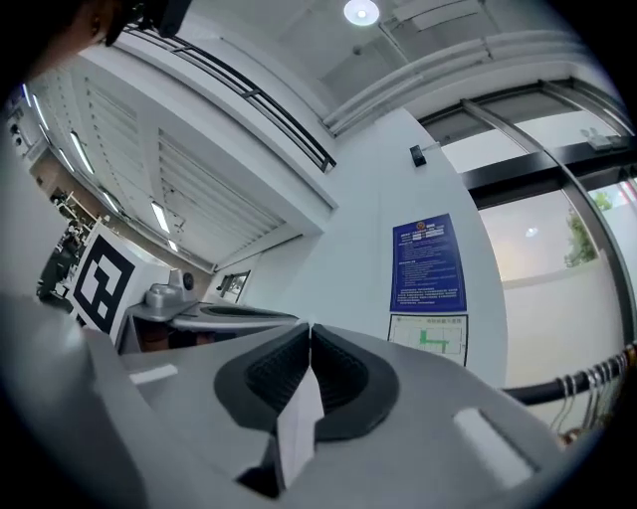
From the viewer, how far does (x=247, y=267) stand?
2.543 m

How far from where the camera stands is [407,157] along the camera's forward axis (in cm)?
98.6

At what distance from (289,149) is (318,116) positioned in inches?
89.03

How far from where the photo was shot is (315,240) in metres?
1.354

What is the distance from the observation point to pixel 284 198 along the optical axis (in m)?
1.089

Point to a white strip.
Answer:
[298,423]

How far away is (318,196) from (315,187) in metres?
0.108

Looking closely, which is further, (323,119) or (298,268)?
(323,119)

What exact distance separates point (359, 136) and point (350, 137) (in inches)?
14.82

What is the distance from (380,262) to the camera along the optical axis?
74.5 centimetres

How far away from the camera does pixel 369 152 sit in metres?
1.488

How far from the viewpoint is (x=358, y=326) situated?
0.649 meters

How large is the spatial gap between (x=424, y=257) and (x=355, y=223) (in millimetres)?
565

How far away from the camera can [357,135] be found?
2.124 meters

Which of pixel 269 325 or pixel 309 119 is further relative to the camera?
pixel 309 119

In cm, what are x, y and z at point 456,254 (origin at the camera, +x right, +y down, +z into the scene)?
(57.1, 1.0, 48.4)

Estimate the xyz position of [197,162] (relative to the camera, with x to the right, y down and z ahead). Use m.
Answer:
(-1.239, -0.934, 1.196)

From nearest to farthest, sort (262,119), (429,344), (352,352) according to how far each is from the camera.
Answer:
(352,352)
(429,344)
(262,119)
